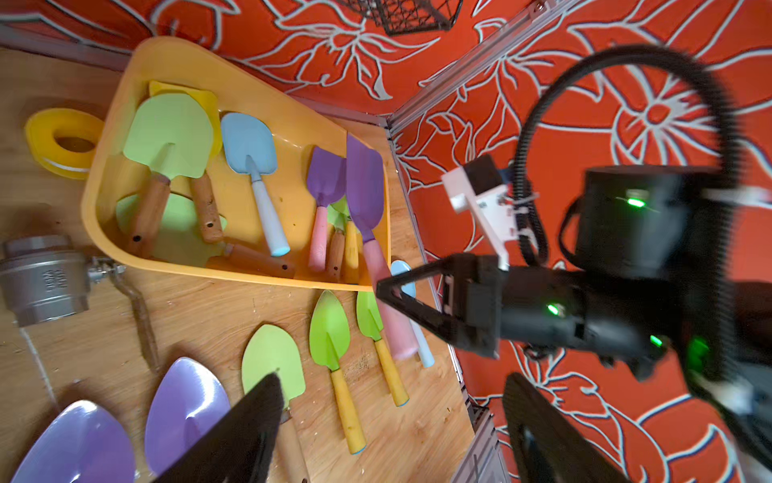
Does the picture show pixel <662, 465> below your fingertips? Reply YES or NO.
YES.
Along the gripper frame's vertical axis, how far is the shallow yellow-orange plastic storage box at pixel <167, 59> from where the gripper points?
Go 11.4 cm up.
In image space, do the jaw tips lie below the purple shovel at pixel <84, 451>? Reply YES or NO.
NO.
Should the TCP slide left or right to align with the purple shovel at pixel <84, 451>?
Pretty sure it's left.
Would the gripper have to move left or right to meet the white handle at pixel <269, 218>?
That's left.
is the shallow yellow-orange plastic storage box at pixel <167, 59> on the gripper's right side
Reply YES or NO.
NO
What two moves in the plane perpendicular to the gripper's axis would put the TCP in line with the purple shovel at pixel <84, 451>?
You'd move 25.3 cm left and 16.4 cm down.
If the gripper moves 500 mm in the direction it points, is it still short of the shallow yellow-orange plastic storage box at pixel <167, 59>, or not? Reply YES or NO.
NO
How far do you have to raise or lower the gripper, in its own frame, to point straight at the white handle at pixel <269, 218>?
It's 5.9 cm down in the gripper's frame.
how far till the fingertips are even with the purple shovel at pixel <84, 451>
6.2 cm forward.
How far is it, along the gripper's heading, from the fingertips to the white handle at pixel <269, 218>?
Looks like 27.0 cm.
